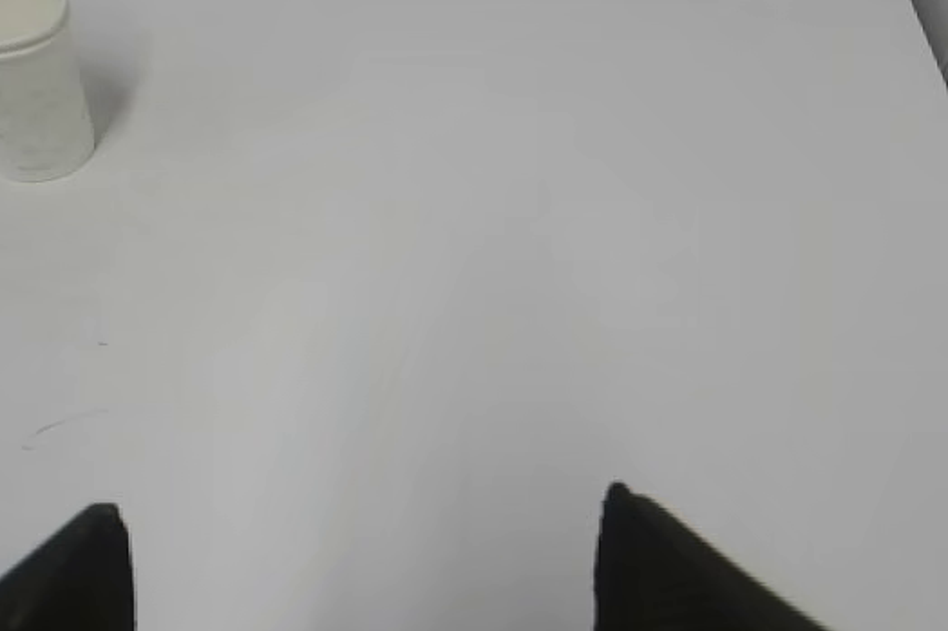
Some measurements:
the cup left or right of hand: left
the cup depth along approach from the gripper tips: 30.8 cm
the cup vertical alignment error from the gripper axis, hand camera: 3.2 cm up
